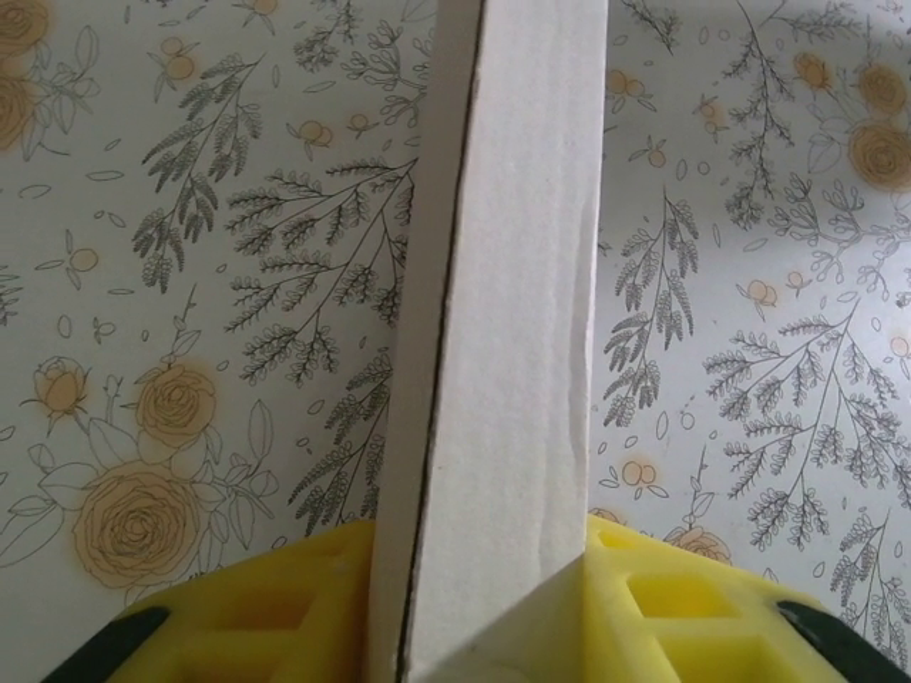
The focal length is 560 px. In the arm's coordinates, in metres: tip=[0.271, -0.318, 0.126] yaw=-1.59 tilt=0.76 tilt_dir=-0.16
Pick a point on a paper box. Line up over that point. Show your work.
Paper box: at (498, 357)
Going straight down, the gripper lands at: (471, 545)
Error right in the image ≈ 0.001 m
Error up in the image ≈ 0.027 m
Image right, in the arm's axes = (cos(yaw), sin(yaw)) = (cos(-1.59), sin(-1.59)) = (-0.019, -1.000)
Image up, in the arm's axes = (-sin(yaw), cos(yaw)) = (1.000, -0.019)
Move = error right · image right + error up · image up = 0.001 · (-0.019, -1.000) + 0.027 · (1.000, -0.019) = (0.027, -0.002) m
Target = tip + move = (0.271, -0.318) + (0.027, -0.002) = (0.298, -0.320) m
Length of the move = √(0.027² + (-0.002)²) = 0.027 m
Already lined up (within 0.02 m)? 0.027 ≥ 0.02, so no
